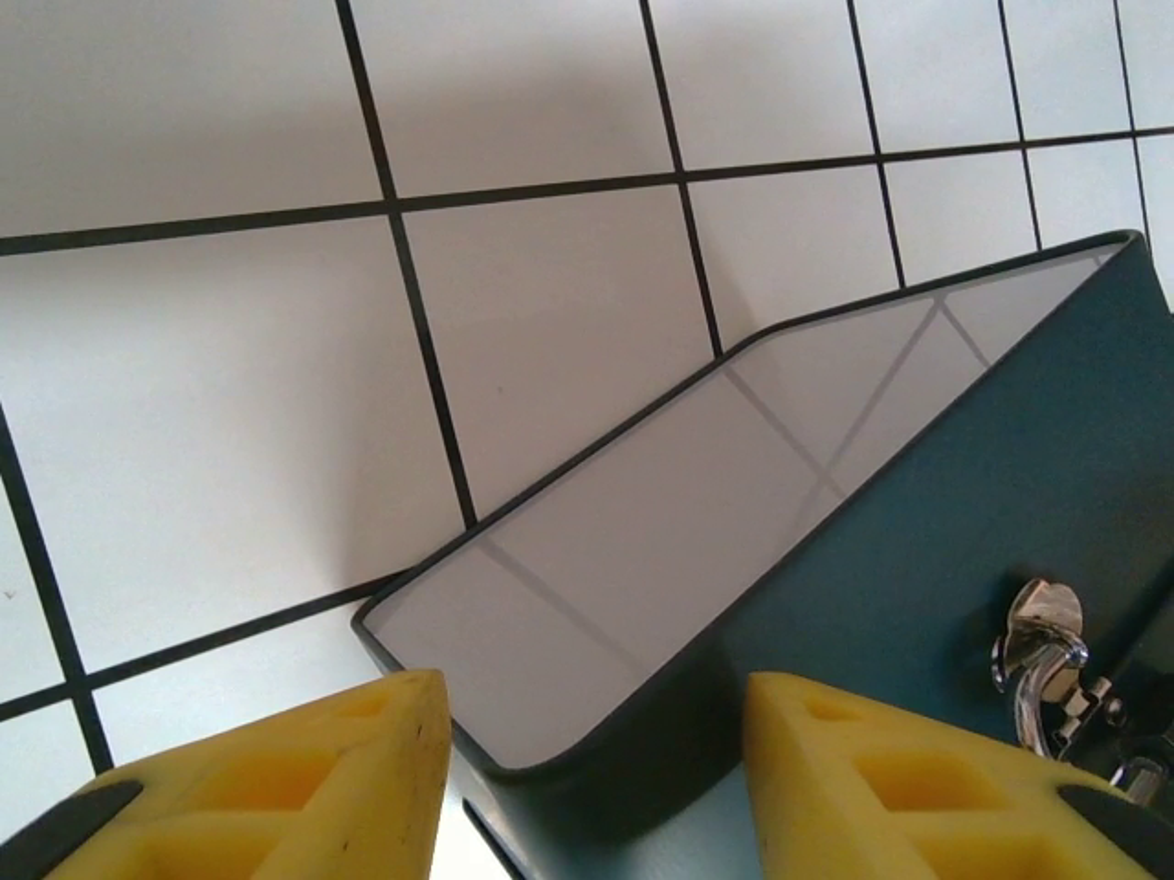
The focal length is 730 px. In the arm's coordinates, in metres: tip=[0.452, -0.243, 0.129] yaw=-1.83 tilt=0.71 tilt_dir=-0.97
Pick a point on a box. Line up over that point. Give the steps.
Box: at (954, 494)
Where the gripper would land: (594, 708)
Gap right in the image ~ 0.058 m
Gap up in the image ~ 0.027 m
Image right, in the arm's axes = (cos(yaw), sin(yaw)) = (cos(-1.83), sin(-1.83)) = (-0.256, -0.967)
Image up, in the arm's axes = (-sin(yaw), cos(yaw)) = (0.967, -0.256)
Move = gap right * image right + gap up * image up = 0.058 * (-0.256, -0.967) + 0.027 * (0.967, -0.256) = (0.011, -0.063) m
Goal = tip + move = (0.452, -0.243) + (0.011, -0.063) = (0.463, -0.306) m
Length of the move = sqrt(0.011**2 + (-0.063)**2) = 0.064 m
Lined up to begin with (within 0.02 m)? 0.064 >= 0.02, so no
